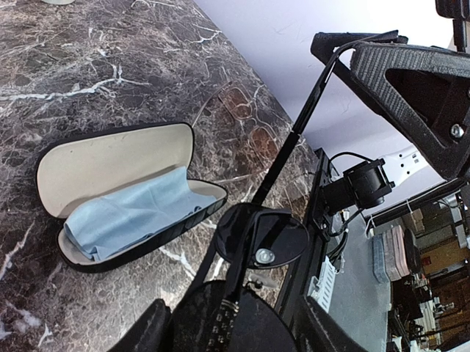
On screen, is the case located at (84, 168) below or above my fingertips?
Above
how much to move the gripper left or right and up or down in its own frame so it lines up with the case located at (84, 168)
Left by 4.3 inches, then up by 1.0 inches
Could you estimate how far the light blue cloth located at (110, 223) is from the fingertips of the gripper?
4.6 inches
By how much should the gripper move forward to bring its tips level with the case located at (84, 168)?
3.6 inches
